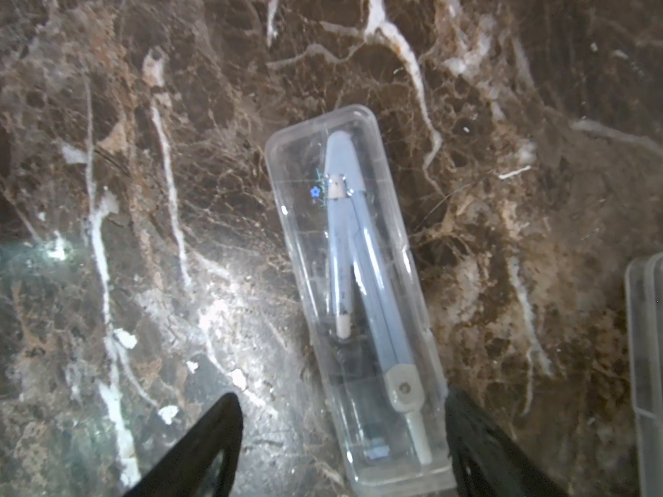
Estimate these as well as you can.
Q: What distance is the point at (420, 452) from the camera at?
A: I'd estimate 0.118 meters.
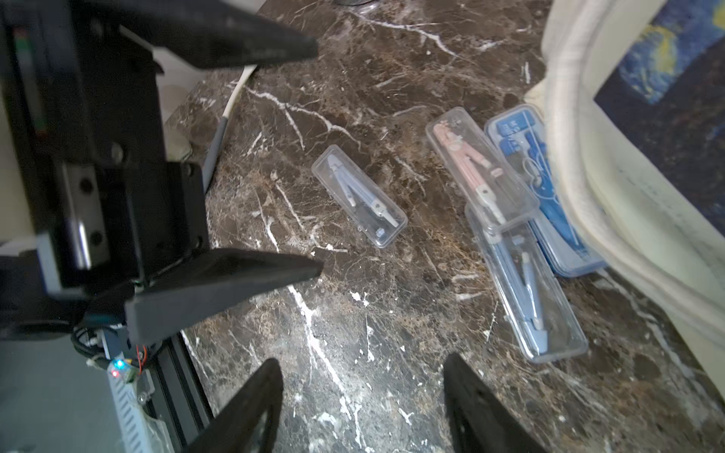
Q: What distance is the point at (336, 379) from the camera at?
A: I'd estimate 0.262 meters.
